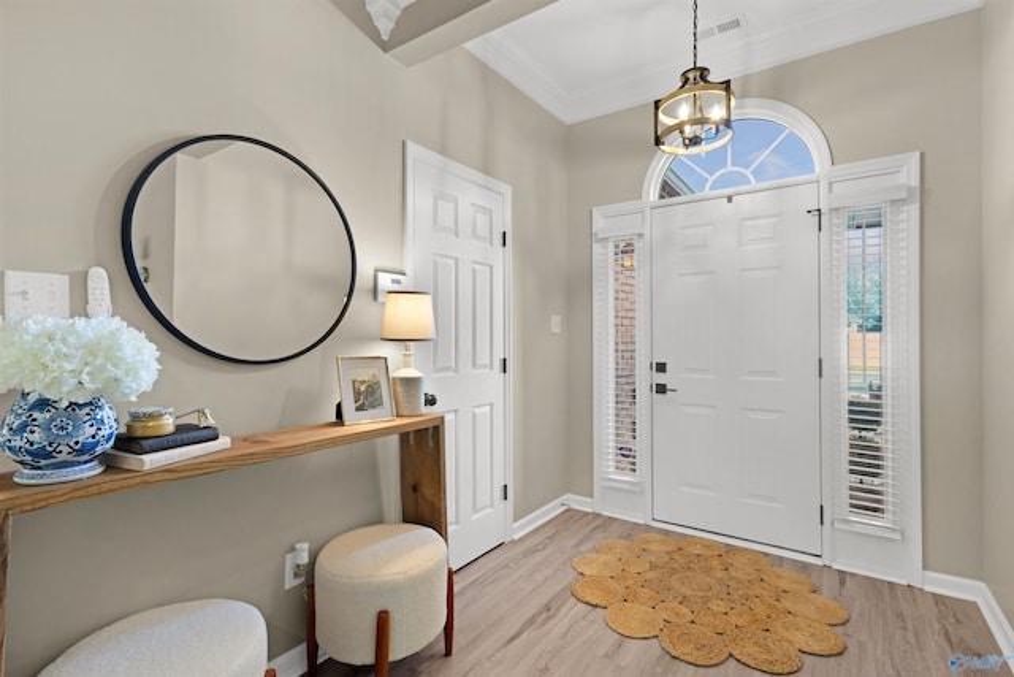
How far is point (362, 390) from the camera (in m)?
1.976
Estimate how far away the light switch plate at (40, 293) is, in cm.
127.5
